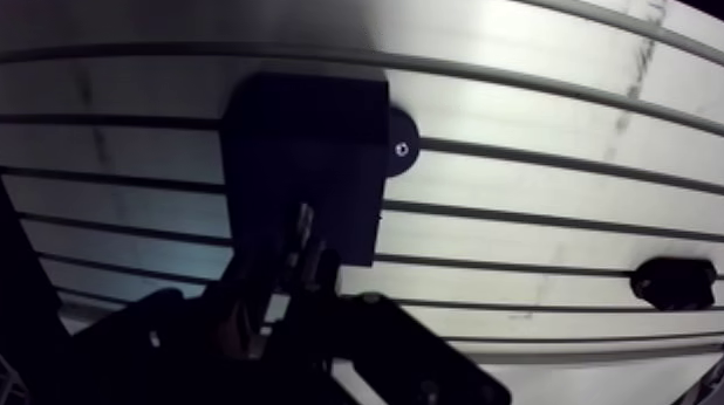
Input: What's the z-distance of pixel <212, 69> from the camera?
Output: 23.9 cm
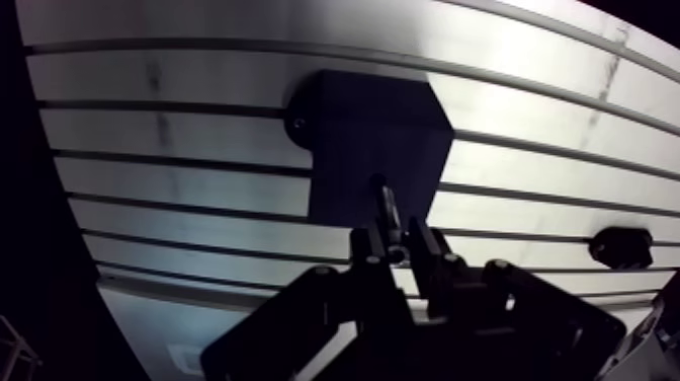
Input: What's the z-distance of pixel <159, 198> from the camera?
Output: 32.3 cm
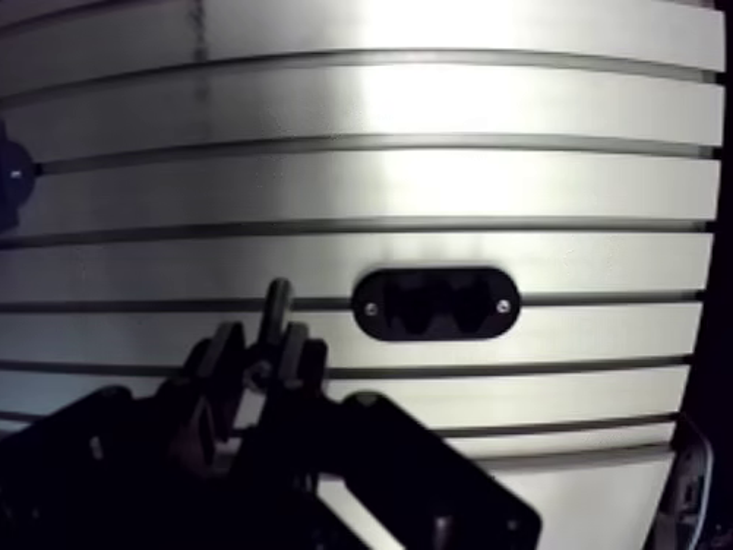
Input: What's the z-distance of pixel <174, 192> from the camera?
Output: 33.0 cm
